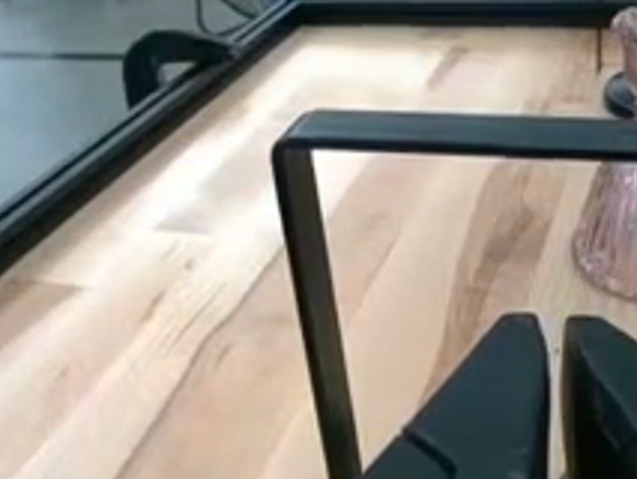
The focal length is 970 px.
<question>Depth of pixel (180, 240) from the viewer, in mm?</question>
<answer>That's 438 millimetres.</answer>
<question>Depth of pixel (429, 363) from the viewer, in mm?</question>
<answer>That's 349 millimetres.</answer>
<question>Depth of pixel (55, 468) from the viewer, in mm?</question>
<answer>That's 338 millimetres.</answer>
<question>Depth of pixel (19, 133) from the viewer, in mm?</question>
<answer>That's 2639 millimetres.</answer>
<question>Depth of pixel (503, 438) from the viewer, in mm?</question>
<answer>That's 74 millimetres.</answer>
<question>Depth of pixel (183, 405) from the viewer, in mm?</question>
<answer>That's 351 millimetres.</answer>
